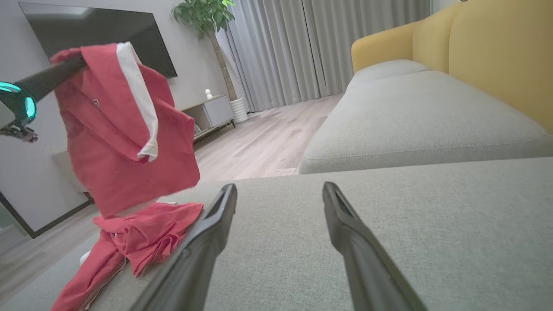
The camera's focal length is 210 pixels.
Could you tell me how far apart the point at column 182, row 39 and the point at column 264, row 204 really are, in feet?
11.0 ft
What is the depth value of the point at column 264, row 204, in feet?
1.2 ft
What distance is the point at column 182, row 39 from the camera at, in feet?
9.3 ft
